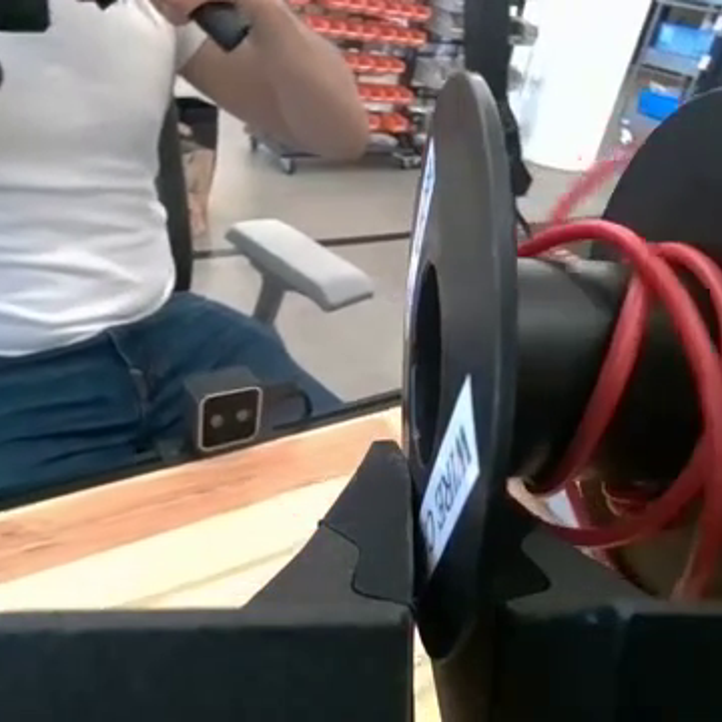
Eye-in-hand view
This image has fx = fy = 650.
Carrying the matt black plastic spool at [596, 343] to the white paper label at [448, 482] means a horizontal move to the left in the frame.
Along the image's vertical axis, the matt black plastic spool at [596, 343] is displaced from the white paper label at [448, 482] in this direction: up.
